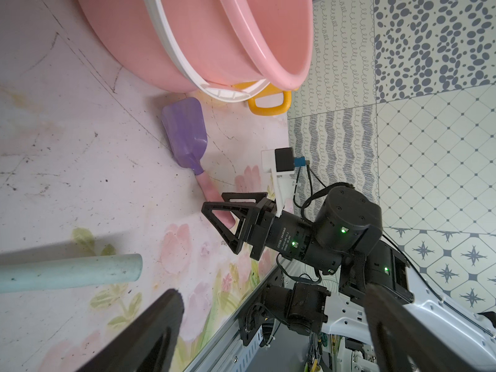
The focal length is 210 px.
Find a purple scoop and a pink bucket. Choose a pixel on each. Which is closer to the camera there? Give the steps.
Purple scoop: pixel (183, 123), depth ~ 27.2 cm
Pink bucket: pixel (241, 40), depth ~ 14.4 cm
Compare the depths: 14.4 < 27.2
Closer to the camera: pink bucket
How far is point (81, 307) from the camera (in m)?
0.199
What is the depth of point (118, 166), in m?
0.230
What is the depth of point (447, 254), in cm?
58.8
